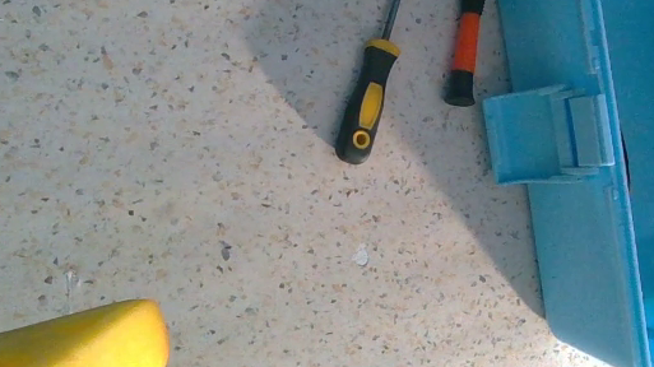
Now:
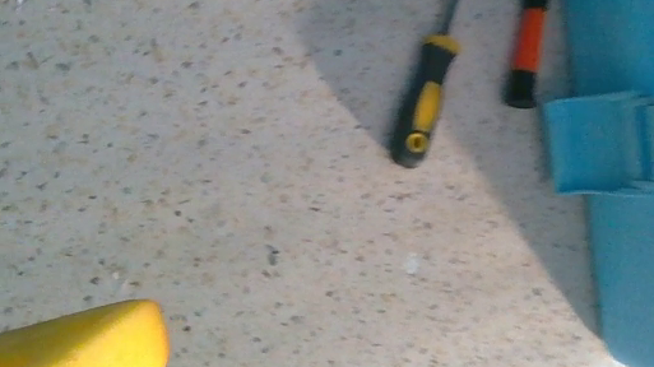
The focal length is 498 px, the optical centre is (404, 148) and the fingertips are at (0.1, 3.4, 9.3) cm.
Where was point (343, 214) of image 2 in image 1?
[293, 210]
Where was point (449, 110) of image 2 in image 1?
[392, 109]
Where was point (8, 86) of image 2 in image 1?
out of view
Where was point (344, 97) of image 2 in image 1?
[291, 99]
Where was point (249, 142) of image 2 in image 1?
[199, 143]
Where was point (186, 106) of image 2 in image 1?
[137, 110]
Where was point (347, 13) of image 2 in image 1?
[292, 20]
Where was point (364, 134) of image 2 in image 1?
[311, 133]
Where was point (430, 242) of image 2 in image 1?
[378, 234]
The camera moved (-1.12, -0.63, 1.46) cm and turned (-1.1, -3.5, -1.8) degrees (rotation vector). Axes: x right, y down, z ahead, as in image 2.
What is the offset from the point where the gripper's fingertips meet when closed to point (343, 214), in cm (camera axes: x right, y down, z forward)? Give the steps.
Same point in image 1: (293, 210)
Lens distortion: small
Without the rotation = (293, 210) rotated by (1.1, 3.5, 1.8) degrees = (323, 197)
Shift in x = 323 − 343 = -20 px
Pixels from centre = 323 − 404 = -81 px
Depth = (focal length × move right − pixels from centre × move ahead) / shift = (498 × (-1.12) − (-81) × 1.46) / (-20) = (-557.76 − (-118.26)) / (-20) = -439.5 / (-20) = 22.0 cm
Right of the camera = (x − centre x) × depth / focal length = (343 − 404) × 22.0 / 498 = -2.7 cm
Down from the camera = (y − centre y) × depth / focal length = (214 − 148) × 22.0 / 498 = 2.9 cm
Offset = (right, down, depth) − fingertips = (-2.7, 2.9, 22.0) − (0.1, 3.4, 9.3) = (-2.8, -0.5, 12.7) cm
Between the fingers? no
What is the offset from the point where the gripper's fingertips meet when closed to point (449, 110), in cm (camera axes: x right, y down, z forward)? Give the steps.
Same point in image 1: (392, 109)
Lens distortion: small
Without the rotation = (392, 109) rotated by (1.1, 3.5, 1.8) degrees = (424, 99)
Shift in x = 424 − 449 = -25 px
Pixels from centre = 424 − 404 = 20 px
Depth = (focal length × move right − pixels from centre × move ahead) / shift = (498 × (-1.12) − 20 × 1.46) / (-25) = (-557.76 − 29.2) / (-25) = -586.96 / (-25) = 23.5 cm
Right of the camera = (x − centre x) × depth / focal length = (449 − 404) × 23.5 / 498 = 2.1 cm
Down from the camera = (y − centre y) × depth / focal length = (110 − 148) × 23.5 / 498 = -1.8 cm
Offset = (right, down, depth) − fingertips = (2.1, -1.8, 23.5) − (0.1, 3.4, 9.3) = (2.0, -5.2, 14.2) cm
Between the fingers? no
